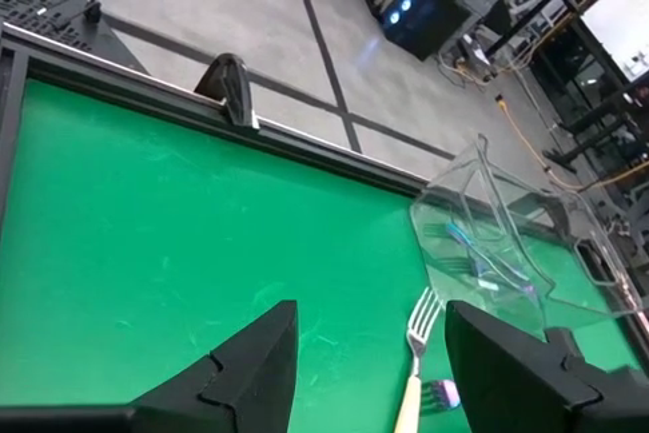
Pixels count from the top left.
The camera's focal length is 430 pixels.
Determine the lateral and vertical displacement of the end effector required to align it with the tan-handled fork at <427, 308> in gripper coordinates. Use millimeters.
Right by 78 millimeters, then down by 138 millimeters
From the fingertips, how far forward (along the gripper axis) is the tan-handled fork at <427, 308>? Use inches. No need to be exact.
Around 10 inches
